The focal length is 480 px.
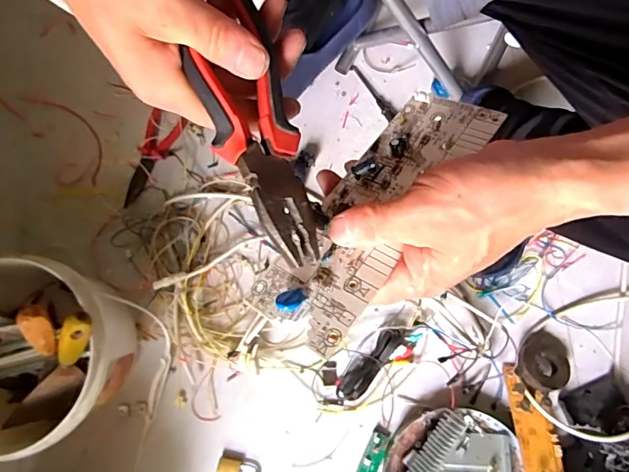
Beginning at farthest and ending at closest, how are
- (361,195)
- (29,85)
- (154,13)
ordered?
1. (29,85)
2. (361,195)
3. (154,13)

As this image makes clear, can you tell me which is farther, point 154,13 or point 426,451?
point 426,451

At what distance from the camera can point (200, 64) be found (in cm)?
25.3

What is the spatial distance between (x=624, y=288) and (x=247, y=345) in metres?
0.542

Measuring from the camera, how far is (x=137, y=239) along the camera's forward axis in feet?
2.355

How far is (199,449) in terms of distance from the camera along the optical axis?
0.677 meters

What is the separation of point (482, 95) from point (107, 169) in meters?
0.573

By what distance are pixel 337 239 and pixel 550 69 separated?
0.278 m

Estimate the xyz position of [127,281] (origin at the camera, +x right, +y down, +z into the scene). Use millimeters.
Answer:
(-281, 68, 722)

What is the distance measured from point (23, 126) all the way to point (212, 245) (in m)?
0.380

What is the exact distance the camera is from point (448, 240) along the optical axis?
0.239 meters

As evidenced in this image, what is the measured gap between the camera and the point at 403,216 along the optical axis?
0.802 feet

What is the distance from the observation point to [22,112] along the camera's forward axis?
783 millimetres

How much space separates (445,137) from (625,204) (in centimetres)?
11.3

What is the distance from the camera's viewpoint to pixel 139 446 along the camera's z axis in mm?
670

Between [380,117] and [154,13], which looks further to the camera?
[380,117]

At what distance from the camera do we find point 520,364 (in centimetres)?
64.7

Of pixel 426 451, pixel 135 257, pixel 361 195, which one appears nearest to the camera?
pixel 361 195

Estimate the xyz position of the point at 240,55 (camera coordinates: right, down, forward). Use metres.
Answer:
(-0.040, -0.097, 0.253)

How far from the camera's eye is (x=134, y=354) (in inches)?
27.61

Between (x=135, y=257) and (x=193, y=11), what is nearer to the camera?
(x=193, y=11)

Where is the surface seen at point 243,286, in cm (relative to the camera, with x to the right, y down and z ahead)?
(-10.6, 7.5, 71.7)

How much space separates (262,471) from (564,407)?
0.427 metres
